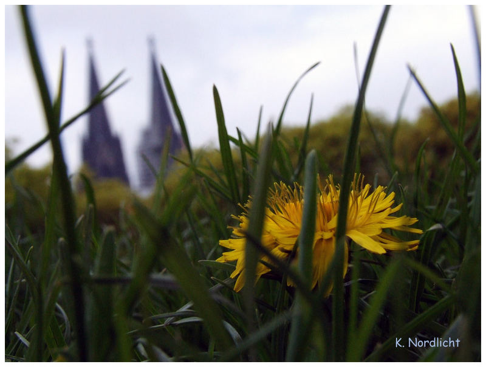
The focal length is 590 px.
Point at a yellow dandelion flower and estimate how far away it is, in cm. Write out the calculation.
Location: (324, 243)
Opposite edges: (220, 243), (417, 219)
Size in pixels = sqrt((417 - 220)**2 + (243 - 219)**2) = 198 px
Actual size ~ 4.3 cm
Depth = focal length * actual size / size in pixels = 590 * 4.3 / 198 = 12.8 cm
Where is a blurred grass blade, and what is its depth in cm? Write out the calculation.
Location: (345, 197)
Opposite edges: (333, 358), (387, 5)
Size in pixels = sqrt((387 - 333)**2 + (358 - 5)**2) = 357 px
Actual size ~ 6.3 cm
Depth = focal length * actual size / size in pixels = 590 * 6.3 / 357 = 10.4 cm
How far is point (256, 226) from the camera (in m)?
0.098
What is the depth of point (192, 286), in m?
0.093
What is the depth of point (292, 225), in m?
0.131
